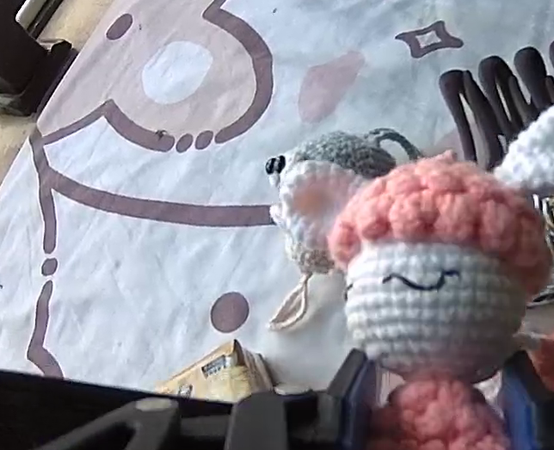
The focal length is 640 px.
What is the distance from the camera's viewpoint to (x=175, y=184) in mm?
355

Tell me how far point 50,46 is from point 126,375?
0.386m

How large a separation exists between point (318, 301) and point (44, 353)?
6.98 inches

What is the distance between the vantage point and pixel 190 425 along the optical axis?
0.095 meters

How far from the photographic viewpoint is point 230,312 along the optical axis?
302mm

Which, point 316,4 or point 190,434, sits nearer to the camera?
point 190,434

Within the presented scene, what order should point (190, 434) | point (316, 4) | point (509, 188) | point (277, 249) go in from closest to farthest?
point (190, 434) → point (509, 188) → point (277, 249) → point (316, 4)

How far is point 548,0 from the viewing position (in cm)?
29.6

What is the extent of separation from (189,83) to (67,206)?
0.110 meters

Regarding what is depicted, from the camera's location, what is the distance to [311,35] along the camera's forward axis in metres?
0.357

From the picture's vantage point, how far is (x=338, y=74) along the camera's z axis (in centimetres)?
33.0

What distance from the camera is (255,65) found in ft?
1.191

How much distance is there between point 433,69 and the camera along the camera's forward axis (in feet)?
1.004

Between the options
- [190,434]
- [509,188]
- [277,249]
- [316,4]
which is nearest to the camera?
[190,434]

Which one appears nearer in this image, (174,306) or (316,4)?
(174,306)

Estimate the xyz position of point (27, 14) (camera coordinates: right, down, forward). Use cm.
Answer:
(-28.0, -21.7, 63.0)

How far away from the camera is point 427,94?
302mm

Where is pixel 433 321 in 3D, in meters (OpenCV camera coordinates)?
(0.029, 0.018, 0.118)

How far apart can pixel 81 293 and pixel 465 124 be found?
0.774 ft

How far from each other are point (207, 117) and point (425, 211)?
257mm

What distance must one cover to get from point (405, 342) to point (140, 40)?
37.5 centimetres

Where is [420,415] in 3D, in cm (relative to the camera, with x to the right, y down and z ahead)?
(2.7, 3.7, 11.8)

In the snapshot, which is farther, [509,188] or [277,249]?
[277,249]
